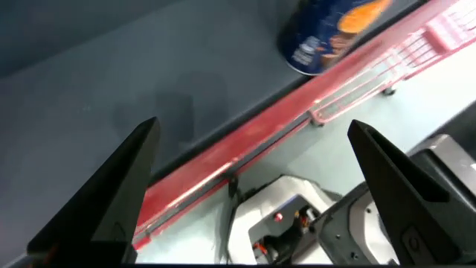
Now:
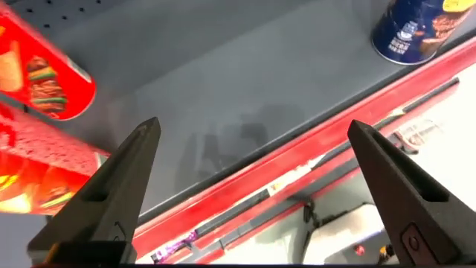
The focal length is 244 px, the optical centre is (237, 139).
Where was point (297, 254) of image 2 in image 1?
[224, 229]
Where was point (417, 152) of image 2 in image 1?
[323, 125]
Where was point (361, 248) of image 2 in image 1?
[279, 215]
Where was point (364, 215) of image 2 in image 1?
[281, 186]
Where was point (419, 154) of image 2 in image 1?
[325, 127]
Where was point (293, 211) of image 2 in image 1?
[219, 188]
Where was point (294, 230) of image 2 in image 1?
[220, 206]
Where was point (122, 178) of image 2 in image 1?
on the gripper
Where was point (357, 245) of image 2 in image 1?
[276, 213]
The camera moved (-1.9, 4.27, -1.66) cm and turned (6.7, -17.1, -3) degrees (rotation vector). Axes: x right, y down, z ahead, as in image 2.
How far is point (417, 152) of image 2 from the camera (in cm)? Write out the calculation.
Same point in image 1: (323, 125)
Lens distortion: small
Corrected for the turn = (323, 125) rotated by (-6.7, 17.1, 3) degrees = (418, 161)
Parallax in y = 161 - 152 = 9 px, too small to triangulate
Estimated depth ≈ 114.9 cm
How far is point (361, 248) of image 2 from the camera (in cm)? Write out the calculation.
Same point in image 1: (279, 215)
Lens distortion: small
Corrected for the turn = (279, 215) rotated by (-6.7, 17.1, 3) degrees = (359, 262)
Parallax in y = 262 - 248 = 14 px
Pixels from centre = 262 - 139 = 123 px
Depth = (focal length * move down - pixels from centre * move ahead) / parallax = (244 * 4.27 - 123 * (-1.66)) / 14 = (1041.88 - (-204.18)) / 14 = 1246.06 / 14 = 89.0 cm
